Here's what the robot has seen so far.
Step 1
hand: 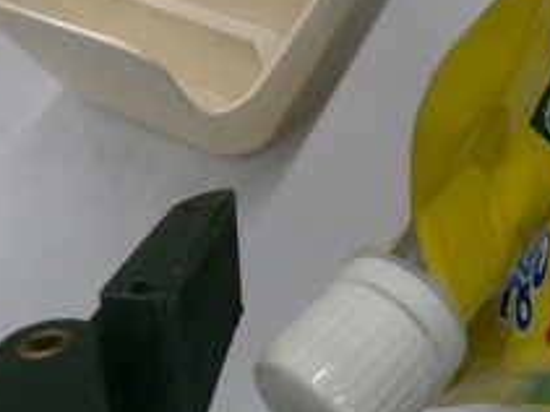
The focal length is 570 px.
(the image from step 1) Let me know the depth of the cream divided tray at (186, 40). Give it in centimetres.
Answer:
about 26.5 centimetres
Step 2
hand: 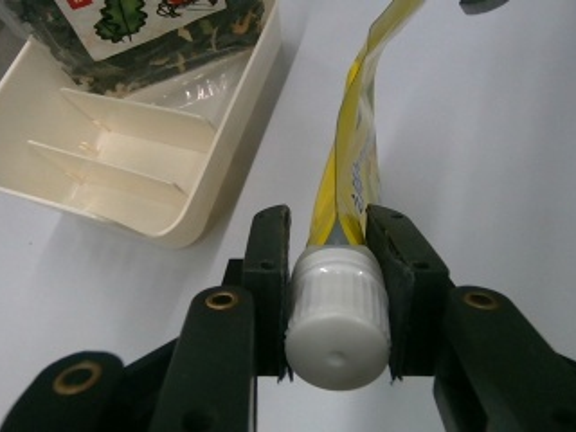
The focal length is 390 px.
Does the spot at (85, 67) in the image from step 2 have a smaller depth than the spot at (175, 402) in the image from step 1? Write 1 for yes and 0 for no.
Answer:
0
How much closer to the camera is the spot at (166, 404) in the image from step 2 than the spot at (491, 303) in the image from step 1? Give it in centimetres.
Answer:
5.8 centimetres
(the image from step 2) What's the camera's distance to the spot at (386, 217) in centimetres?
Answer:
about 10.3 centimetres
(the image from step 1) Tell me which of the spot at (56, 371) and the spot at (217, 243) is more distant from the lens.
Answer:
the spot at (217, 243)
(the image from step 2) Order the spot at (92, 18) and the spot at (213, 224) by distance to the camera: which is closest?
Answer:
the spot at (92, 18)
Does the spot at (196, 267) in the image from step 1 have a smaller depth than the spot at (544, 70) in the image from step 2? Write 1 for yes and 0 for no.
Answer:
1
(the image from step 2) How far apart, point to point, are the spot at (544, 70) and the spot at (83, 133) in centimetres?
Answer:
about 36.6 centimetres
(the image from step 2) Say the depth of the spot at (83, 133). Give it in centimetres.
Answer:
about 31.9 centimetres
